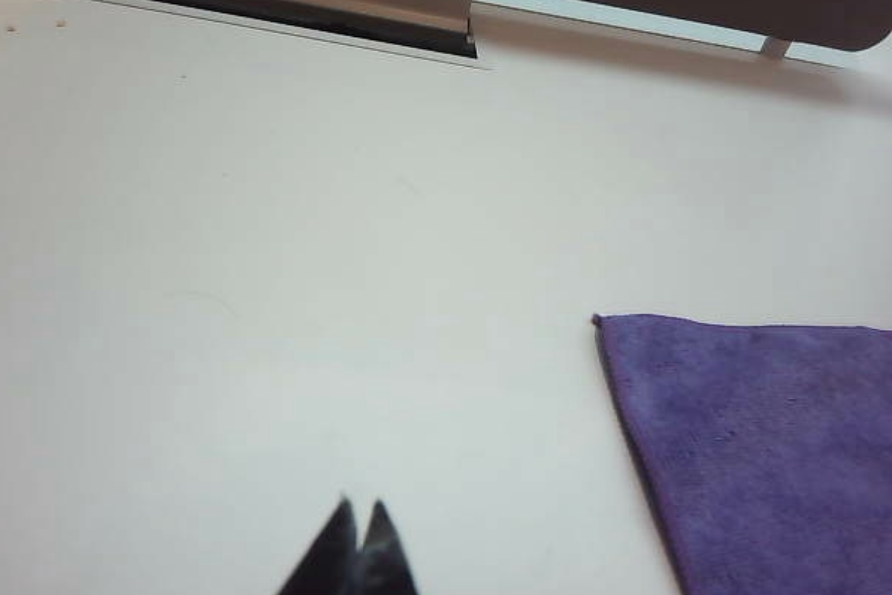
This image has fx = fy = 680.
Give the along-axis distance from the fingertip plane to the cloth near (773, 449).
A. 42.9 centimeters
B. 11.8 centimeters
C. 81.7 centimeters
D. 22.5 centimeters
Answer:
B
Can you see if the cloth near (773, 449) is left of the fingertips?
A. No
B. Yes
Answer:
A
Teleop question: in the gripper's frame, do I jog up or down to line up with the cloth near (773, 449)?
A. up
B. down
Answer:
B
